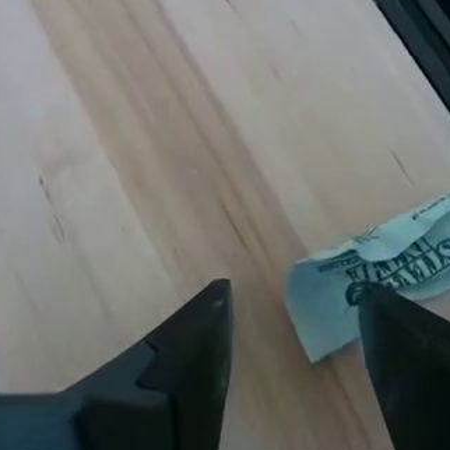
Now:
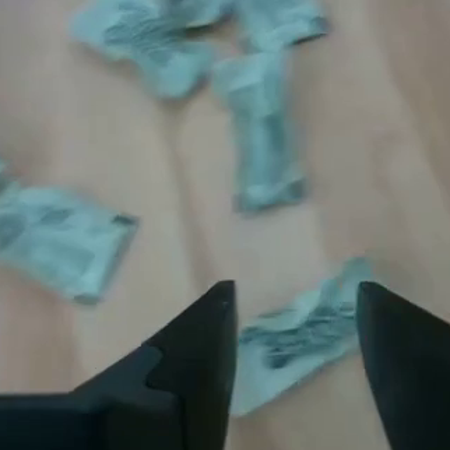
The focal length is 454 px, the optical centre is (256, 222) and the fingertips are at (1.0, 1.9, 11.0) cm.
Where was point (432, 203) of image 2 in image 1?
[131, 235]
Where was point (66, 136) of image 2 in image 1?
out of view
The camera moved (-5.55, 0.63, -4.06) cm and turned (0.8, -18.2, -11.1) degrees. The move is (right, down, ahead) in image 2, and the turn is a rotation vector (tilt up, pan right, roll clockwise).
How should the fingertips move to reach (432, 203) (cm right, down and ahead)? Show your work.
Same point in image 1: (131, 235)
Lens distortion: small
With the camera's turn undone = (131, 235) rotated by (-0.8, 18.2, 11.1) degrees = (277, 231)
Disparity in x = 277 − 432 = -155 px
Pixels from centre = 277 − 256 = 21 px
Depth = (focal length × move right − pixels from centre × move ahead) ÷ disparity = (454 × (-5.55) − 21 × (-4.06)) ÷ (-155) = (-2519.7 − (-85.26)) ÷ (-155) = -2434.44 ÷ (-155) = 15.7 cm
Right of the camera = (x − centre x) × depth ÷ focal length = (432 − 256) × 15.7 ÷ 454 = 6.1 cm
Down from the camera = (y − centre y) × depth ÷ focal length = (203 − 222) × 15.7 ÷ 454 = -0.7 cm
From the fingertips = (right, down, depth) − fingertips = (6.1, -0.7, 15.7) − (1.0, 1.9, 11.0) = (5.1, -2.6, 4.7) cm
Would the fingertips close on that exact spot? no
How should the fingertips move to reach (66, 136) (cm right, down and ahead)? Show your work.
Same point in image 1: out of view, so can't triangulate
Depth ≈ 17.4 cm
Right of the camera = (x − centre x) × depth ÷ focal length = (66 − 256) × 17.4 ÷ 454 = -7.3 cm
Down from the camera = (y − centre y) × depth ÷ focal length = (136 − 222) × 17.4 ÷ 454 = -3.3 cm
From the fingertips = (right, down, depth) − fingertips = (-7.3, -3.3, 17.4) − (1.0, 1.9, 11.0) = (-8.3, -5.2, 6.4) cm
Would the fingertips close on that exact spot? no
